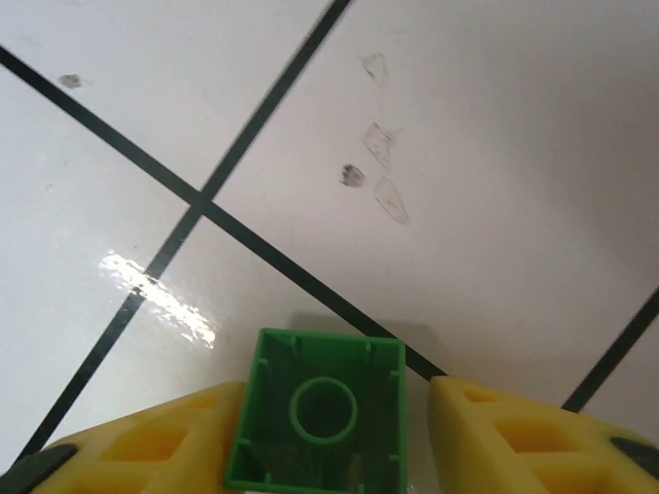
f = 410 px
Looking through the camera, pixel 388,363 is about 4 in away.
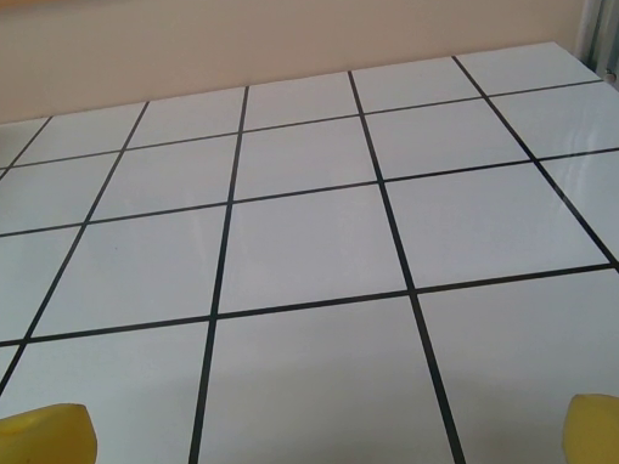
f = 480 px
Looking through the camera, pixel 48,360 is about 9 in away.
